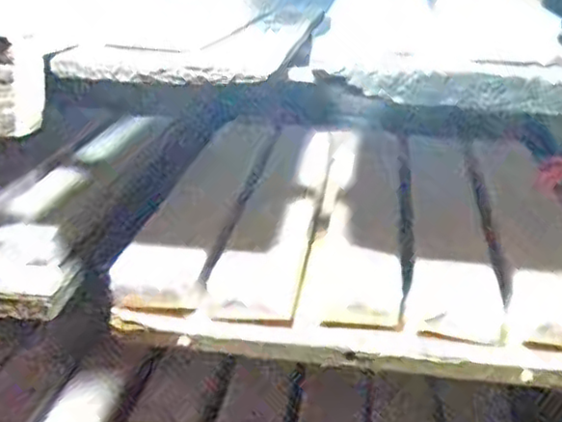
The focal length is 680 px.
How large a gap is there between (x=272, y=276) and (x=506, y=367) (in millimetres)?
193

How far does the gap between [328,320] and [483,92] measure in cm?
20.8

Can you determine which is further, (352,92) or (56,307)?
(352,92)

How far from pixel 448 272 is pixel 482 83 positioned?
0.174 m

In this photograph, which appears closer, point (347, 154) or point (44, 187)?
point (44, 187)

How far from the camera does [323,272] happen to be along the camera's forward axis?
1.840ft

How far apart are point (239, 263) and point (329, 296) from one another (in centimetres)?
7.8

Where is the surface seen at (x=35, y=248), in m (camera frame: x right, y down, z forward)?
(-0.199, 0.030, 0.555)

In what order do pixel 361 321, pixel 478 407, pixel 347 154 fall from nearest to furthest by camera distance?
1. pixel 361 321
2. pixel 478 407
3. pixel 347 154

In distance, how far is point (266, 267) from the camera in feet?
1.837

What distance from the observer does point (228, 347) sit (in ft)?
1.709

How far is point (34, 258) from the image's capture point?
1.804ft

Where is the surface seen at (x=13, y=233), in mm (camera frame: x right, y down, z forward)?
(-216, 18, 555)

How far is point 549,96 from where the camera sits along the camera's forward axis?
0.435 meters

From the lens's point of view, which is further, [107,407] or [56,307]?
[107,407]

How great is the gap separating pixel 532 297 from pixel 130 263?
1.042ft

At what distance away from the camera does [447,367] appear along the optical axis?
19.81 inches

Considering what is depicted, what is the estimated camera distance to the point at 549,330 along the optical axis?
19.50 inches

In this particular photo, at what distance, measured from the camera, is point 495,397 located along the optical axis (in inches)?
23.96

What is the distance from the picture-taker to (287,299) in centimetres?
54.9

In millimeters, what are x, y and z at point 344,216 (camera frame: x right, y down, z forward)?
(58, 5, 617)

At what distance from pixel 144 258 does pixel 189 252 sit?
0.120 ft

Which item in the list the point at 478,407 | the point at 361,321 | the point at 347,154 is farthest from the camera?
the point at 347,154
